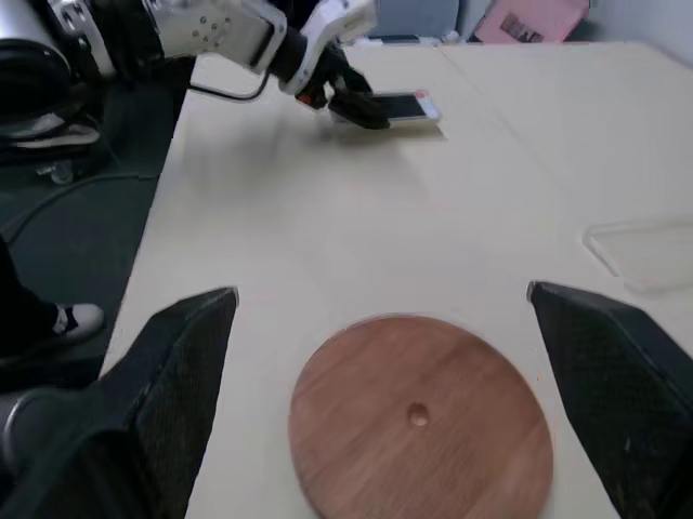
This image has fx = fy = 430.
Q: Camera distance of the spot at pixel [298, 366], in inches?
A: 10.4 in.
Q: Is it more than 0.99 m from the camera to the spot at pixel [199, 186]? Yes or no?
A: No.
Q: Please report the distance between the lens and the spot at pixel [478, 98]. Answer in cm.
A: 55.3 cm.
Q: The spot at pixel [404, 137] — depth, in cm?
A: 47.2 cm.
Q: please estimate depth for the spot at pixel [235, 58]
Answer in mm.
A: 393 mm.
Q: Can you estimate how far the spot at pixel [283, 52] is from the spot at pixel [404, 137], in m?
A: 0.156 m.
